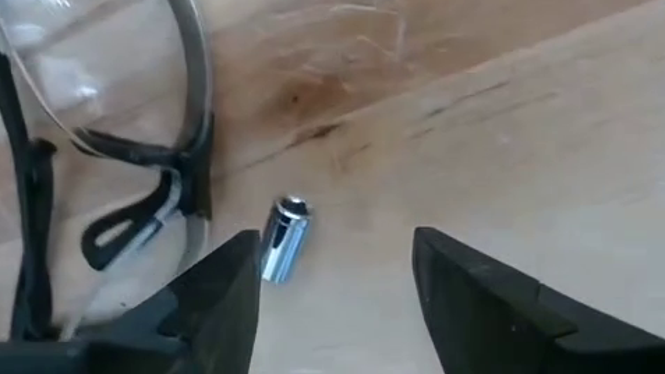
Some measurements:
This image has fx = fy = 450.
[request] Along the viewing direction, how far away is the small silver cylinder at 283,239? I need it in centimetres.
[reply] 12.5 cm
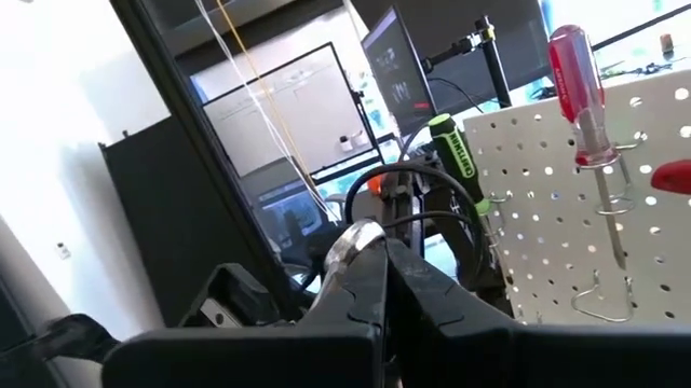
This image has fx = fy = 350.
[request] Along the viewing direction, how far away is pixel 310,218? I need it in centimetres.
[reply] 261.7 cm
